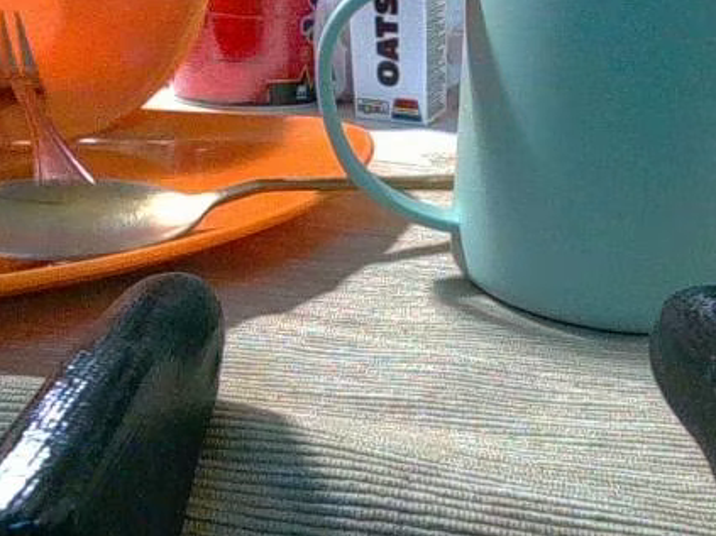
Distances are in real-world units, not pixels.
- pixel (281, 450) to pixel (691, 364) dist: 2.3 inches
- depth to pixel (293, 80): 17.9 inches
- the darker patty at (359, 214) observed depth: no darker patty in view
